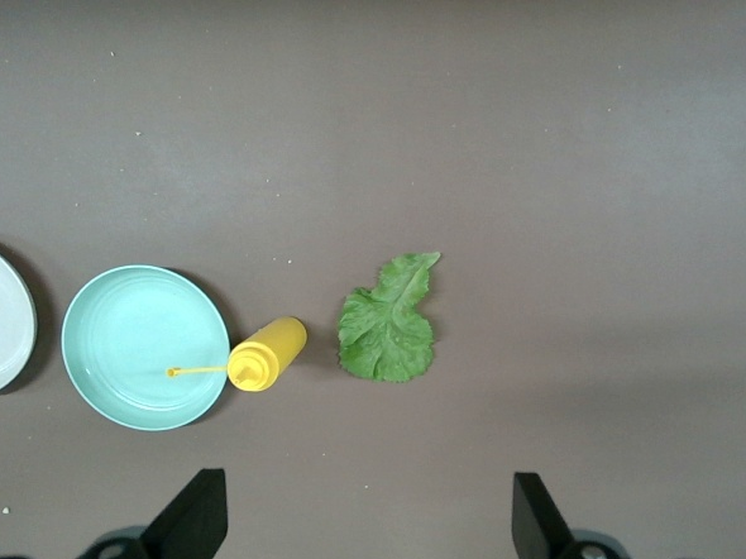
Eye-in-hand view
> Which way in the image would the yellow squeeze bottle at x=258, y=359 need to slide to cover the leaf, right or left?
right
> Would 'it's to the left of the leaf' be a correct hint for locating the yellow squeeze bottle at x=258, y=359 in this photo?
yes
